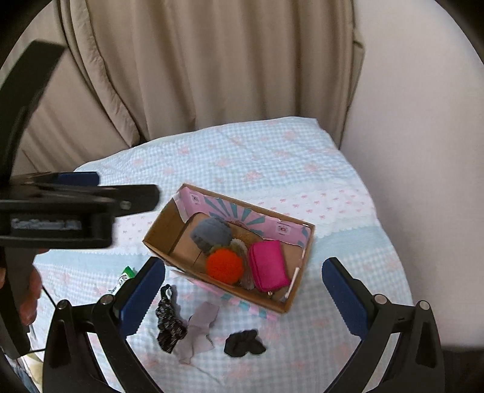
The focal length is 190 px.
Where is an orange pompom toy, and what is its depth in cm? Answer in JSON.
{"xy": [224, 264], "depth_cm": 33.2}
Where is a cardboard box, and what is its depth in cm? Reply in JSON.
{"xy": [167, 238], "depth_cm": 40.5}
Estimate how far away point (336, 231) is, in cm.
41.1
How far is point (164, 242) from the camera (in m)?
0.399
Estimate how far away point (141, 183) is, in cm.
59.6
